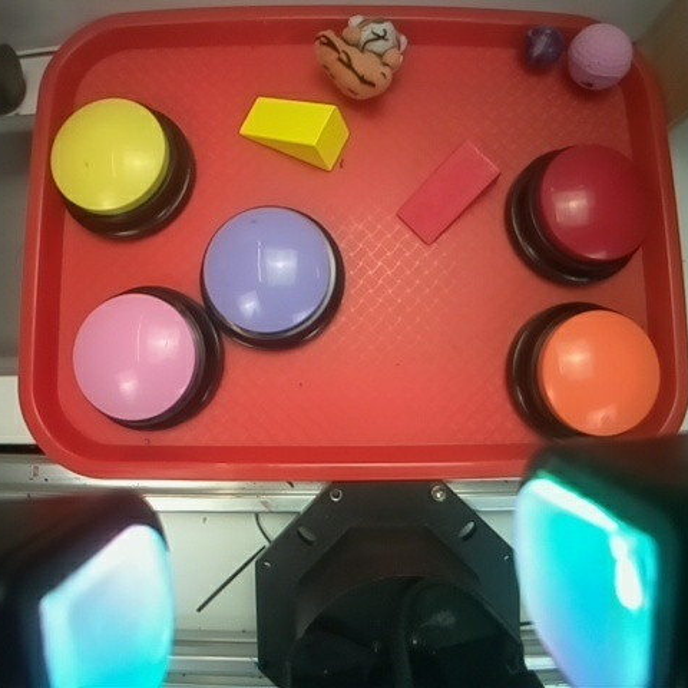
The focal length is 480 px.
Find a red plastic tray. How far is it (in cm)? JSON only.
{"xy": [384, 429], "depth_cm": 28.8}
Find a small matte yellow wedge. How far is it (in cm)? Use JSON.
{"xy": [295, 131], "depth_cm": 28.1}
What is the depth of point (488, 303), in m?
0.295
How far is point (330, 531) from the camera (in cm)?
27.3
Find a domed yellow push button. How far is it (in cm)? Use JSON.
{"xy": [112, 158], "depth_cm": 26.1}
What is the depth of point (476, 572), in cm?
26.3
